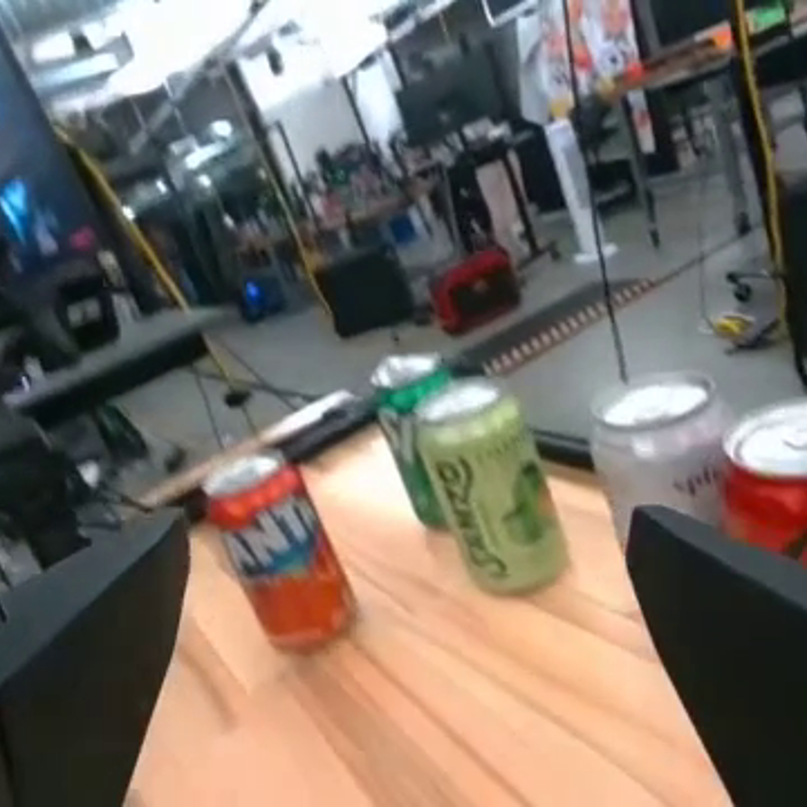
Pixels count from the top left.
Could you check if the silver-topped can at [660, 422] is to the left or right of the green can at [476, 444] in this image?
right
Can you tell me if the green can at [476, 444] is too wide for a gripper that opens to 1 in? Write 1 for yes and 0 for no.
1
